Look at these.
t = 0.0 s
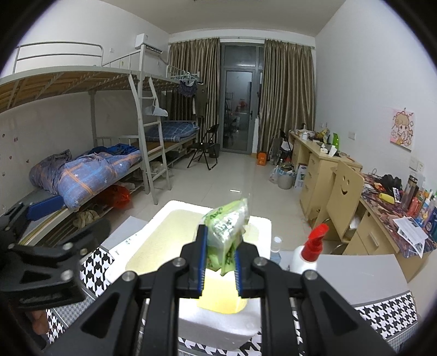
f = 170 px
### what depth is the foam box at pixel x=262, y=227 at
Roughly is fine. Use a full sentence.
From the lens, the foam box at pixel x=262, y=227 is about 9 inches away.

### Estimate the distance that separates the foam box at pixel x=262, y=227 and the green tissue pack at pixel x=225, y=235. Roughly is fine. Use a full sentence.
Taking depth into account, the foam box at pixel x=262, y=227 and the green tissue pack at pixel x=225, y=235 are 6 inches apart.

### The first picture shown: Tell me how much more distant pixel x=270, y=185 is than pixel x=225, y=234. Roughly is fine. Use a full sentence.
Seen from the camera, pixel x=270, y=185 lies further off than pixel x=225, y=234 by about 93 inches.

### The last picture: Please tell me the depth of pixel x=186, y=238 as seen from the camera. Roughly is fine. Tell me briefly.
Along the camera's viewing axis, pixel x=186, y=238 is 11 inches out.

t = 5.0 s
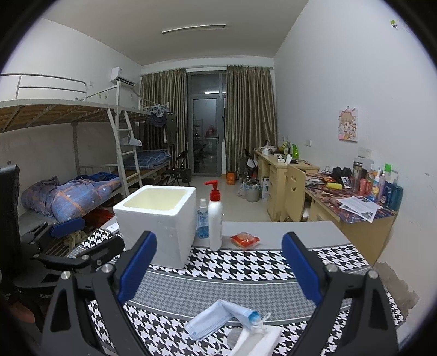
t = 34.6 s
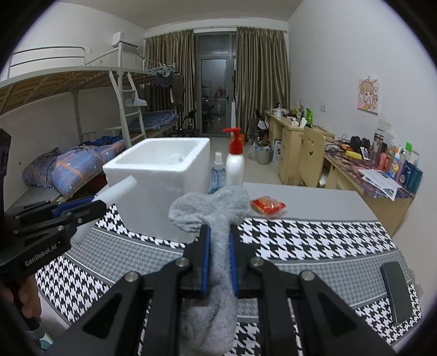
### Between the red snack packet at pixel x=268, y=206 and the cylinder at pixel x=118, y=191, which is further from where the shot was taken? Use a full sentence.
When the cylinder at pixel x=118, y=191 and the red snack packet at pixel x=268, y=206 are compared by camera distance, the farther is the red snack packet.

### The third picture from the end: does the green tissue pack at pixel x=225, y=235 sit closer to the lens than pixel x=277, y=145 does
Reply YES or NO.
YES

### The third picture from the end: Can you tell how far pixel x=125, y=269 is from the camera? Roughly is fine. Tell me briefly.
The picture puts pixel x=125, y=269 at a depth of 6 inches.

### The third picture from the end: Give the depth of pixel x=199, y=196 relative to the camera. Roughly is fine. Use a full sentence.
Seen from the camera, pixel x=199, y=196 lies at a depth of 82 inches.

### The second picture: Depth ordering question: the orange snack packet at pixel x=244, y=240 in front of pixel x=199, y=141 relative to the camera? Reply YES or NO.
YES

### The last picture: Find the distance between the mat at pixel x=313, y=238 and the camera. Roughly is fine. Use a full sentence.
Looking through the camera, the mat at pixel x=313, y=238 is about 12 inches away.

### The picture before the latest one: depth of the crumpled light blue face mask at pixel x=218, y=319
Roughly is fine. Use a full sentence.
The crumpled light blue face mask at pixel x=218, y=319 sits 9 inches from the camera.

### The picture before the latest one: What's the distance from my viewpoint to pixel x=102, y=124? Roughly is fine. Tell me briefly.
The distance from the camera to pixel x=102, y=124 is 97 inches.

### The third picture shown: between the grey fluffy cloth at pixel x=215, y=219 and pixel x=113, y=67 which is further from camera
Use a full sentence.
Between the grey fluffy cloth at pixel x=215, y=219 and pixel x=113, y=67, the greater distance from the camera belongs to pixel x=113, y=67.

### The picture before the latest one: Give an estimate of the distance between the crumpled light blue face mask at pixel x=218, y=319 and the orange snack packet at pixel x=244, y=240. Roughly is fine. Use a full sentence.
Taking depth into account, the crumpled light blue face mask at pixel x=218, y=319 and the orange snack packet at pixel x=244, y=240 are 10 inches apart.

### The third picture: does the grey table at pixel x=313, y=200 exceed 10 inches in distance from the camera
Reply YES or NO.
YES

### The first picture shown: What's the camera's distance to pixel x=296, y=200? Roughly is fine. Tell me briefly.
Pixel x=296, y=200 has a depth from the camera of 83 inches.

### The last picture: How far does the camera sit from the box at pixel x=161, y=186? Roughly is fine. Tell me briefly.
The depth of the box at pixel x=161, y=186 is 10 inches.

